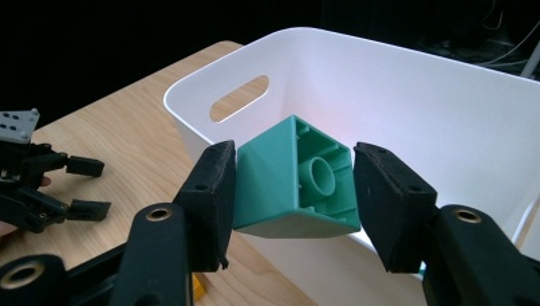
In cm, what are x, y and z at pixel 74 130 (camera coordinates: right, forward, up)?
(-32.5, 48.2, 3.7)

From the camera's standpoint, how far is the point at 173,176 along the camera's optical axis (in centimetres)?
37.8

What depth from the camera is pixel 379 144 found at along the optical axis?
31.8 centimetres

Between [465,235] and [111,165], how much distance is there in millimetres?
437

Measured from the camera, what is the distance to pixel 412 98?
0.868ft

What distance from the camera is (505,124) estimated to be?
0.715ft

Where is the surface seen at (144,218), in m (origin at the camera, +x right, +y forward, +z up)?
(-0.029, 0.066, -0.015)

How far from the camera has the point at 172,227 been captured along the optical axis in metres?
0.06

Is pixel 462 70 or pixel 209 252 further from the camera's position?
pixel 462 70

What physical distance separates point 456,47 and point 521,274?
2.23 metres

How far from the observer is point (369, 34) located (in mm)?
1441

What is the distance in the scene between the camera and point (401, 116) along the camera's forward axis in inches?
11.06

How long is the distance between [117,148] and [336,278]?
0.39 meters

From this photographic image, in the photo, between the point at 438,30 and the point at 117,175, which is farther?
the point at 438,30

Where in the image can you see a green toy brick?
(296, 181)

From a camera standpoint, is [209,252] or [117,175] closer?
[209,252]

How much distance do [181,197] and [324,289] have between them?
163 mm

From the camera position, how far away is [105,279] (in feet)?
0.21
